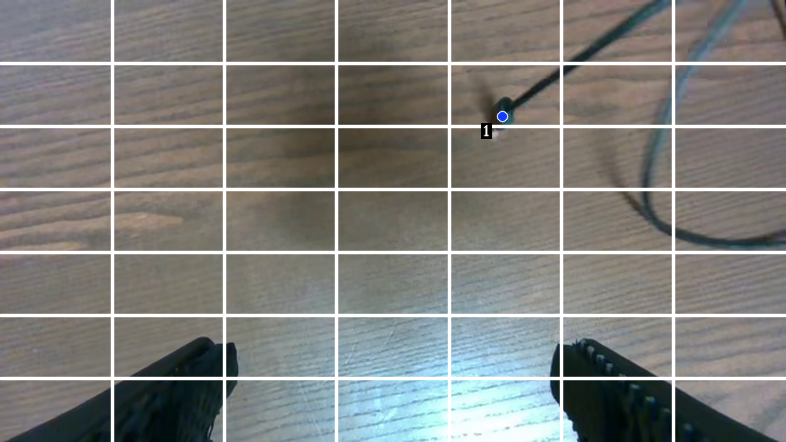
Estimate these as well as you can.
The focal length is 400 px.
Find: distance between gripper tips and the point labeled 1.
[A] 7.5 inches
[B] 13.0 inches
A
